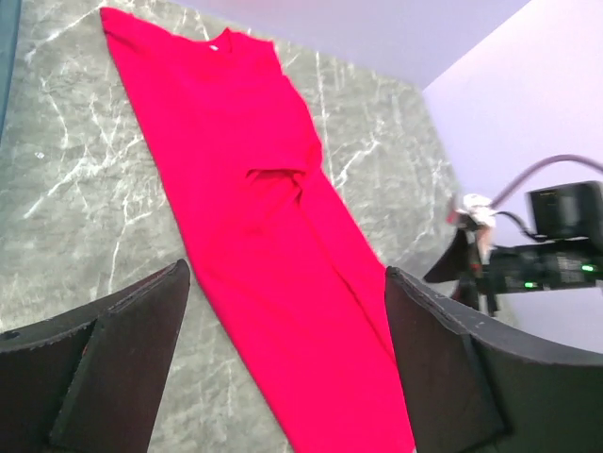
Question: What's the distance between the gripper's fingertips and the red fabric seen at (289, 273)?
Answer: About 12.2 in.

